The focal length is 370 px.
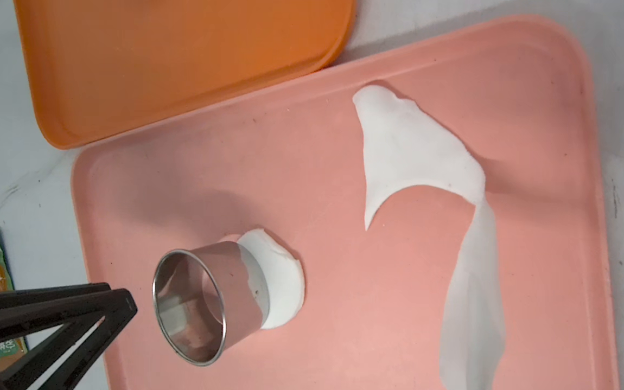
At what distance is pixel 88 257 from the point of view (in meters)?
0.351

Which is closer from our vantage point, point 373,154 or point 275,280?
point 373,154

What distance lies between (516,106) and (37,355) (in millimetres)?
261

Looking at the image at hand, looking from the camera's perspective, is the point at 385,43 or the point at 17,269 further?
the point at 17,269

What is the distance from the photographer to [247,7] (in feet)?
0.828

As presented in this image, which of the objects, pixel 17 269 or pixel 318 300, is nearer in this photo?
pixel 318 300

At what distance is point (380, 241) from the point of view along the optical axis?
0.211 meters

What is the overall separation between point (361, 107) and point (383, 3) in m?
0.053

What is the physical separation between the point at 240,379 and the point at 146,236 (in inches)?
5.16

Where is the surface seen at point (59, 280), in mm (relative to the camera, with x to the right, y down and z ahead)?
(-235, 79, 399)

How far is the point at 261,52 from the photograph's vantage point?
24.9 cm

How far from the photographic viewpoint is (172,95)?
0.968ft

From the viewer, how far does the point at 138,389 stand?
0.344 metres

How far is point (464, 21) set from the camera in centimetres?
17.9

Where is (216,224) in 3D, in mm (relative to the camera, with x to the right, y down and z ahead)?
(-66, 21, 281)

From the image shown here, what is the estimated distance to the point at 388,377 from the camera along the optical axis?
0.212 m

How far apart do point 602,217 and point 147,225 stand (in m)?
0.314
